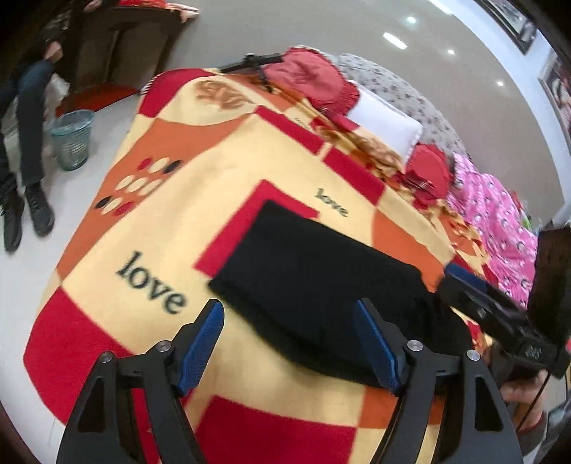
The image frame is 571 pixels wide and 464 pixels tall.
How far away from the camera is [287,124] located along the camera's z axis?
33.4 centimetres

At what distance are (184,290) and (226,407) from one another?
9.3 cm

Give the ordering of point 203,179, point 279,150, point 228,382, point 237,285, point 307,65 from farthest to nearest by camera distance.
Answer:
point 307,65 → point 279,150 → point 203,179 → point 237,285 → point 228,382

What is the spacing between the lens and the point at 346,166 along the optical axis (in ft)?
1.165

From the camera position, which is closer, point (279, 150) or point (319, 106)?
point (279, 150)

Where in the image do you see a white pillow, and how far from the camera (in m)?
[385, 123], 0.771 m

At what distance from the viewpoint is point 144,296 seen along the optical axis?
0.443 ft

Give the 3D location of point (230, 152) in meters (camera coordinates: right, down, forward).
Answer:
(-0.079, -0.125, 0.278)

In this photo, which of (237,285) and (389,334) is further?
(237,285)

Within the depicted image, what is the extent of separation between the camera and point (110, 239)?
0.141 m

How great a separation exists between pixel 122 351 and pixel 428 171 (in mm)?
1101

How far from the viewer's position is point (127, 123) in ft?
2.934

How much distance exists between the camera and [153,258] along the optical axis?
0.155m

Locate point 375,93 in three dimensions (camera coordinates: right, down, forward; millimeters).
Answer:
(400, -697, 795)

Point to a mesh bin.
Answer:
(71,139)

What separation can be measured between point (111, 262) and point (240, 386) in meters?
0.136

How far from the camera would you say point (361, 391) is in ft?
0.561

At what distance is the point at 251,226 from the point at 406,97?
1.074 m

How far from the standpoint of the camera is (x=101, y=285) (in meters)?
0.119

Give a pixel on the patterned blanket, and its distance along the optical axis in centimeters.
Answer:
(161, 221), 17.6 centimeters
